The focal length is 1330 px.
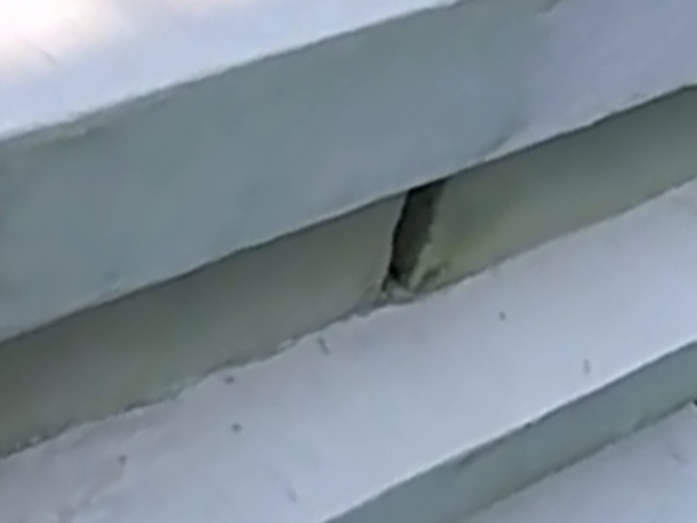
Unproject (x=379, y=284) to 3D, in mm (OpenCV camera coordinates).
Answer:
(14, 10, 621)

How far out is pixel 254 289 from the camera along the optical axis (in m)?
0.574

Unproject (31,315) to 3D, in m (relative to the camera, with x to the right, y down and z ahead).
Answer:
(-0.081, 0.014, 0.340)

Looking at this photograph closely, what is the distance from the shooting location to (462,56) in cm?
36.4

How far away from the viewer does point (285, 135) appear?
34.6 cm

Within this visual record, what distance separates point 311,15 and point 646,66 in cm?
14.3

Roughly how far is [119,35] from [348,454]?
30.6cm

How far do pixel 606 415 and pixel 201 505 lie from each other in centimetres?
21.2

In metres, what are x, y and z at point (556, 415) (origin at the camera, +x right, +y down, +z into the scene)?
(0.095, 0.070, 0.621)

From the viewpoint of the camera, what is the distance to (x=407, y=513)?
60.2 cm

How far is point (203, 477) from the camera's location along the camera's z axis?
563 mm

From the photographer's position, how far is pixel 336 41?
1.083 ft

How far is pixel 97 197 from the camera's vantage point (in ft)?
1.050

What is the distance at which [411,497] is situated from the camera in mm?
588

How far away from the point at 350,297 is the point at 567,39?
251mm

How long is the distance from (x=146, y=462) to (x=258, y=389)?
0.061 m

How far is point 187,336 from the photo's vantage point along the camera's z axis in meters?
0.571
